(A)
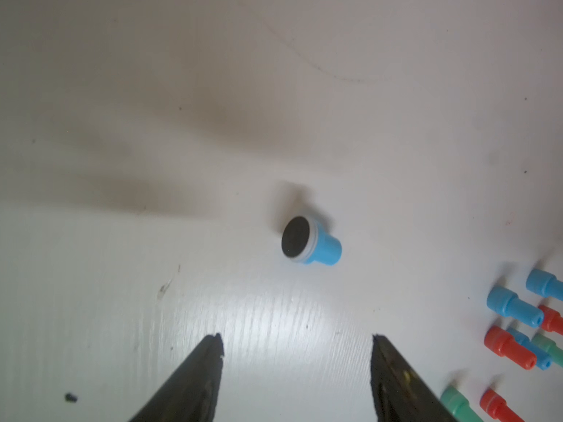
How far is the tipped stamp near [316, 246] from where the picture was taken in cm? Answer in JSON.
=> {"value_cm": 13.1}
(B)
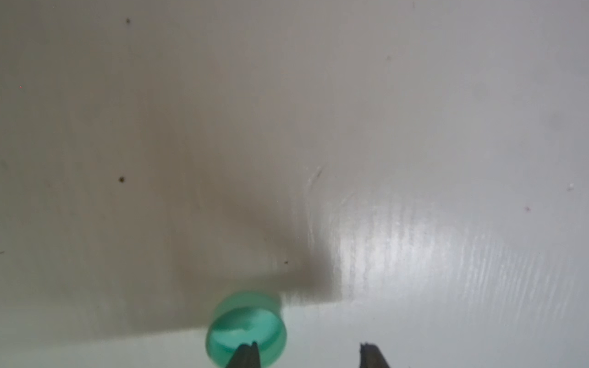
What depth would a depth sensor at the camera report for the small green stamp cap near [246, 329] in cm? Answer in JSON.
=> {"value_cm": 10.5}
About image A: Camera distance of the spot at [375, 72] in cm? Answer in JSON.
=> {"value_cm": 14.7}
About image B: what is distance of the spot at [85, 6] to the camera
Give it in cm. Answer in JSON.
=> {"value_cm": 7.7}
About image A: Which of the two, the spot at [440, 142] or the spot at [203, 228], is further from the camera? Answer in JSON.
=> {"value": "spot at [440, 142]"}
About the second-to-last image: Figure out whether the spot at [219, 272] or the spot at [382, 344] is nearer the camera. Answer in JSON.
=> {"value": "spot at [382, 344]"}
